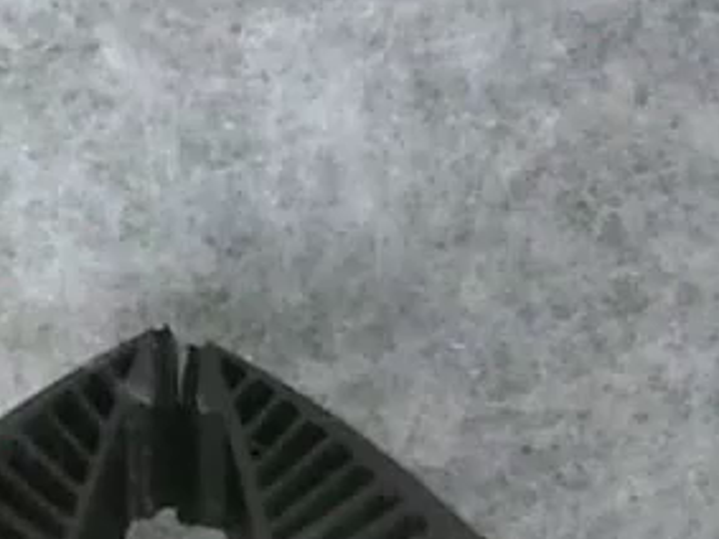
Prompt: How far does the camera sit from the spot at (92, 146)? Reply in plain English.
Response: It's about 123 millimetres away.

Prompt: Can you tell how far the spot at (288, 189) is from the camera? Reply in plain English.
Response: About 126 millimetres.

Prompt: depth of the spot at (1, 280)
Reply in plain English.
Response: It's about 123 millimetres away.

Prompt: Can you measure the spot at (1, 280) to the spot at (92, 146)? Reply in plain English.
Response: Just about 18 millimetres.

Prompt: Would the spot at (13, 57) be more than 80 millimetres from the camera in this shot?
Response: yes

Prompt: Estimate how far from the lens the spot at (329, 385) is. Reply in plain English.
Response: I'd estimate 127 millimetres.

